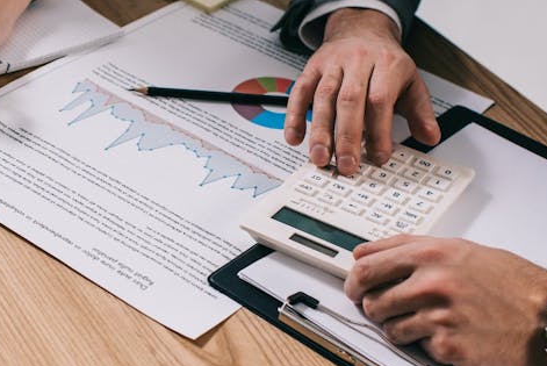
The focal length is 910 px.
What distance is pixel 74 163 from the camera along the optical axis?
0.85m

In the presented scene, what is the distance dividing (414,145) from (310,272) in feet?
0.74

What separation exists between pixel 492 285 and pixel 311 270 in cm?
14

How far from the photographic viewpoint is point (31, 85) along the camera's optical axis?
3.11 feet

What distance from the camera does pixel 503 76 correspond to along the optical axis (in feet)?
8.60

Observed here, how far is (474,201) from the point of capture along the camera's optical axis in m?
0.86

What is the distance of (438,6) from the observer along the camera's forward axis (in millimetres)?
2892

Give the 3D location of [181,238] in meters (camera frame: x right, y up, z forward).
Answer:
(-0.08, -0.05, 0.79)

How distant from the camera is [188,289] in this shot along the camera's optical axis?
740 millimetres

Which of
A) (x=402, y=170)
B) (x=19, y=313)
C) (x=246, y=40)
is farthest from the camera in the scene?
(x=246, y=40)

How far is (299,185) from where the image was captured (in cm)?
83

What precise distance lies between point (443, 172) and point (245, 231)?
0.65ft

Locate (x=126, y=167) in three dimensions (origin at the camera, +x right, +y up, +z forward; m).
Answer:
(-0.14, 0.01, 0.85)

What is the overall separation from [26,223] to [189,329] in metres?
0.18

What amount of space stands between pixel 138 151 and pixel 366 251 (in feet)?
0.83

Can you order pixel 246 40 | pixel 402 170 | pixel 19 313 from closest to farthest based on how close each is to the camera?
pixel 19 313 < pixel 402 170 < pixel 246 40

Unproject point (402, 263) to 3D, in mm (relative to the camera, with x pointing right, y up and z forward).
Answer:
(99, -63, 725)

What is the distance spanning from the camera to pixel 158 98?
0.95m

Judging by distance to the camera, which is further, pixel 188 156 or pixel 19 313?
pixel 188 156

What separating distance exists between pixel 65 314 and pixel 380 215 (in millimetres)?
288

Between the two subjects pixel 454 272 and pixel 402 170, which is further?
pixel 402 170

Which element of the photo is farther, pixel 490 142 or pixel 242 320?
pixel 490 142

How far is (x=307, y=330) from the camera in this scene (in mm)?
719
